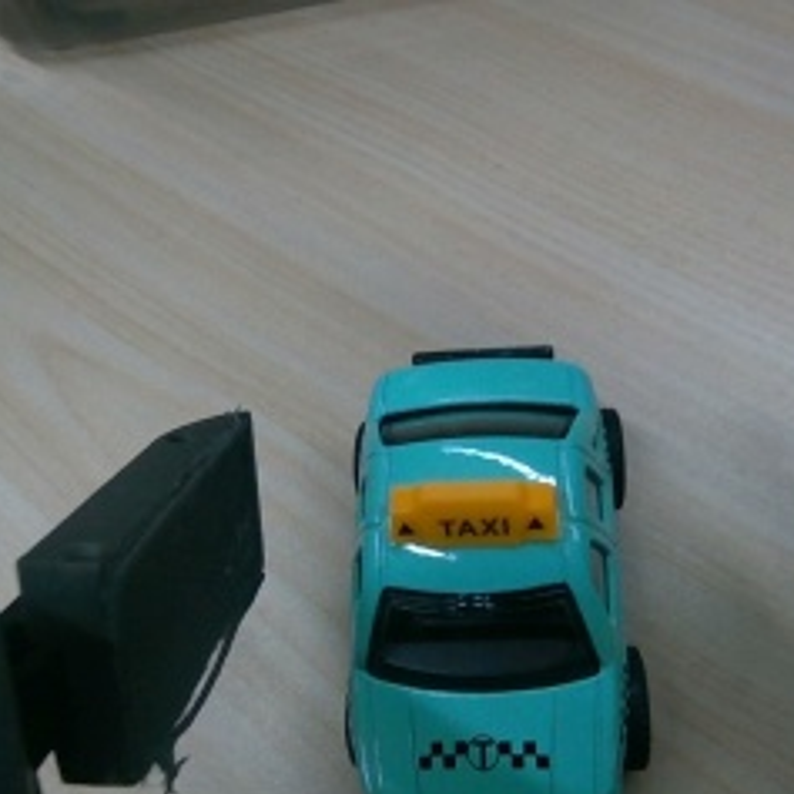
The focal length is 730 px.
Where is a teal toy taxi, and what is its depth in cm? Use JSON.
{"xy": [497, 685], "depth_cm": 8.8}
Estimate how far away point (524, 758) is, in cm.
8.7
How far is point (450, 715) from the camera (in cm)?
8.8
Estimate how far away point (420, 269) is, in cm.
14.2
